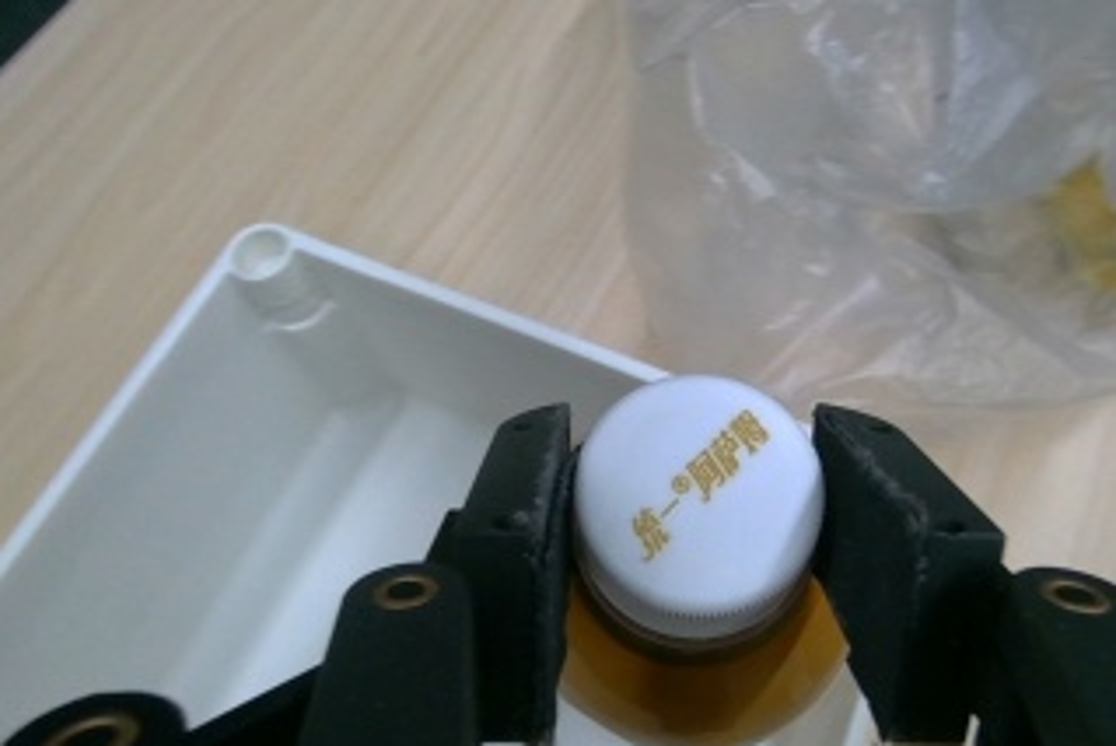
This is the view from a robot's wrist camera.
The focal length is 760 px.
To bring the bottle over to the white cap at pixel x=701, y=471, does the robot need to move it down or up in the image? up
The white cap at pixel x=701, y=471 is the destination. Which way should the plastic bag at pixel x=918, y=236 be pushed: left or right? left
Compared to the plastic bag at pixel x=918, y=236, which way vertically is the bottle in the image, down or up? down
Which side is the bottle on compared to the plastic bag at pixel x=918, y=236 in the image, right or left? left
